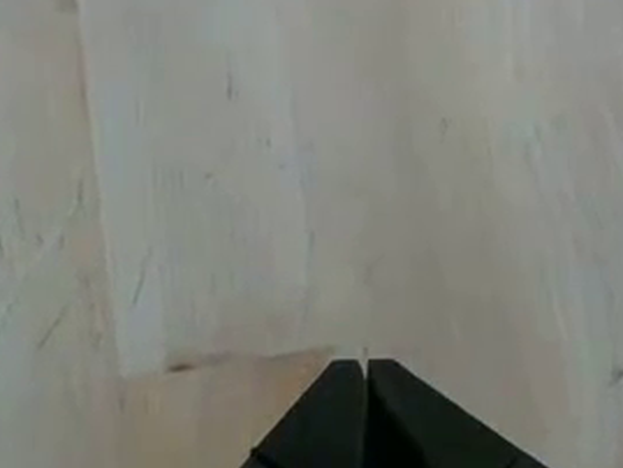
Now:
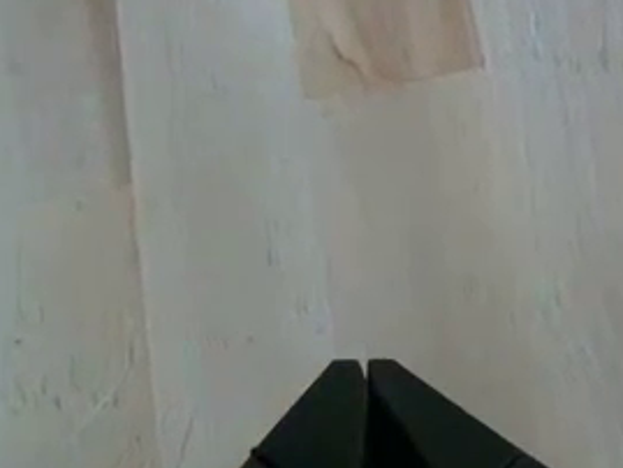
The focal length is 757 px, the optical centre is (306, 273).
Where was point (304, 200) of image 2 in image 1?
[267, 27]
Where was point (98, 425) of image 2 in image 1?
[44, 268]
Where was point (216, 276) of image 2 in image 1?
[171, 110]
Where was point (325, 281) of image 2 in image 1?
[290, 114]
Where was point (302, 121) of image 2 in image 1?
out of view
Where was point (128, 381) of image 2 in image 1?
[76, 222]
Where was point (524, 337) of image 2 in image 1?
[502, 173]
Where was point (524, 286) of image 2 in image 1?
[503, 119]
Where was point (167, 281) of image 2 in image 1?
[118, 115]
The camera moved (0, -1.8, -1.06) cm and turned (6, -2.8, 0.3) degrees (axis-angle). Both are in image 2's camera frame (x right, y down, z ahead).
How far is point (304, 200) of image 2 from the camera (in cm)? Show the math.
Match in image 1: (267, 27)
Lens distortion: small
With the camera's turn undone = (267, 27) rotated by (-6, 2.8, -0.3) degrees = (304, 112)
Shift in y = 112 − 200 = -88 px
Pixels from centre = 112 − 273 = -161 px
Depth = (focal length × move down − pixels from centre × move ahead) ÷ shift = (757 × (-1.8) − (-161) × (-1.06)) ÷ (-88) = (-1362.6 − 170.66) ÷ (-88) = -1533.26 ÷ (-88) = 17.4 cm
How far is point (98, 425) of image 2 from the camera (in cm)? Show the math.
Match in image 1: (44, 268)
Lens distortion: small
With the camera's turn undone = (44, 268) rotated by (-6, 2.8, -0.3) degrees = (84, 348)
Shift in y = 348 − 425 = -77 px
Pixels from centre = 348 − 273 = 75 px
Depth = (focal length × move down − pixels from centre × move ahead) ÷ shift = (757 × (-1.8) − 75 × (-1.06)) ÷ (-77) = (-1362.6 − (-79.5)) ÷ (-77) = -1283.1 ÷ (-77) = 16.7 cm
